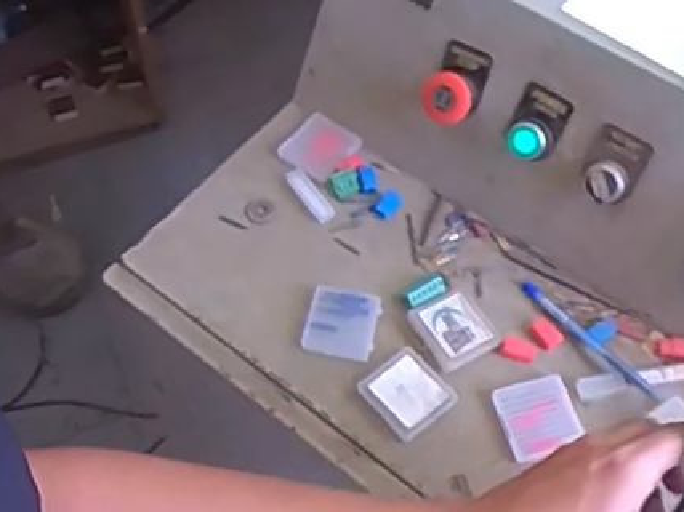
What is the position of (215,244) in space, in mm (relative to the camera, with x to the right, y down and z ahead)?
(-103, -10, 745)

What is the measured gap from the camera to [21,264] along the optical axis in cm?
171.8

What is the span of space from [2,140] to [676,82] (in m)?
1.616

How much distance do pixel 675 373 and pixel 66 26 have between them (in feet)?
5.409

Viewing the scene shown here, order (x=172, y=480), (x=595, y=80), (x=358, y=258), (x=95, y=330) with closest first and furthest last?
(x=172, y=480) < (x=595, y=80) < (x=358, y=258) < (x=95, y=330)

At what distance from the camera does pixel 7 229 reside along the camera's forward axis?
170.3 centimetres

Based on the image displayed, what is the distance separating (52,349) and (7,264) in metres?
0.194

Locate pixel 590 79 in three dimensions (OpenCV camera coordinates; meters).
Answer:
(0.178, -0.127, 0.662)

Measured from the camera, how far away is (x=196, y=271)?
73.4 centimetres

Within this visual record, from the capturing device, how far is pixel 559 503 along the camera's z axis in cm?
44.9

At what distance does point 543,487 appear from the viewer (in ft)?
1.498

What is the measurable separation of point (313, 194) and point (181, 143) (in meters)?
1.291

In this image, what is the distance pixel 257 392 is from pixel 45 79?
153.7cm

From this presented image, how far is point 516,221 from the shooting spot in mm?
730

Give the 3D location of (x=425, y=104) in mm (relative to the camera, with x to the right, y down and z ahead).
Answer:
(65, -117, 713)

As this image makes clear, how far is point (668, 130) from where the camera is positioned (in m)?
0.645

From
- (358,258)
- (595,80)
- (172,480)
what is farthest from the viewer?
(358,258)

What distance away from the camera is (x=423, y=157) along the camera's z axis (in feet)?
2.492

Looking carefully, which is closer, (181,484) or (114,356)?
(181,484)

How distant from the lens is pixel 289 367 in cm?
68.9

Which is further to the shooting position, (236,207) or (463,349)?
(236,207)

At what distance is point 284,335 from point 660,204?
0.292m

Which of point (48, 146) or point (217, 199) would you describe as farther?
point (48, 146)
